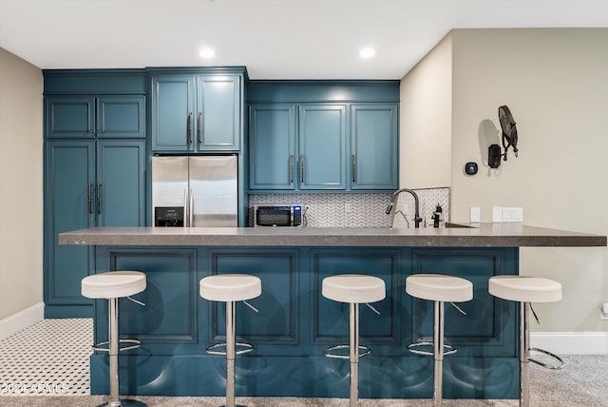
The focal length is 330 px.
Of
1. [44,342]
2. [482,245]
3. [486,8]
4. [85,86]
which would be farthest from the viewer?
[85,86]

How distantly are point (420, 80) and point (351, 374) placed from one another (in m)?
2.71

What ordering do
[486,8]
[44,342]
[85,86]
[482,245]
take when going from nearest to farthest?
1. [482,245]
2. [486,8]
3. [44,342]
4. [85,86]

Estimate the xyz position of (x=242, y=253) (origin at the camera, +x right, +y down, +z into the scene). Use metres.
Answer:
(-0.39, 0.31, 2.06)

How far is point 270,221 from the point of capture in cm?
371

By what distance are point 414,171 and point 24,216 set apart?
389 centimetres

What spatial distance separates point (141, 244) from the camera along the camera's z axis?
6.13ft

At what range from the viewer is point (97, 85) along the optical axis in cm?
347

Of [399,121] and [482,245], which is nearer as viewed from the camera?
[482,245]

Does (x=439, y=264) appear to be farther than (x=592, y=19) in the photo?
No

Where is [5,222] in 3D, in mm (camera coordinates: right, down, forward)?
(-2725, 169, 2990)

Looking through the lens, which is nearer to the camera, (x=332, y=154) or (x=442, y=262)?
(x=442, y=262)

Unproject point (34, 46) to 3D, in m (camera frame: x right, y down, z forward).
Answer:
(-2.39, -1.40, 2.91)

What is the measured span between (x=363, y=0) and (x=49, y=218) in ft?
12.0

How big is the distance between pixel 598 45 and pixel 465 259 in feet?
7.24

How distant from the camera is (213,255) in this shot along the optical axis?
2066 mm

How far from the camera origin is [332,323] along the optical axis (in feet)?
6.76

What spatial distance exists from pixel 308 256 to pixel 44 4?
2489 mm

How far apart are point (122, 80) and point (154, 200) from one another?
1.34m

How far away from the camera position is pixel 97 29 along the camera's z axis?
8.49 feet

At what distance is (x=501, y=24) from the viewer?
257 cm

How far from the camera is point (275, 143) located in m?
3.77

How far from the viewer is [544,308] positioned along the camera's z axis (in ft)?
8.79
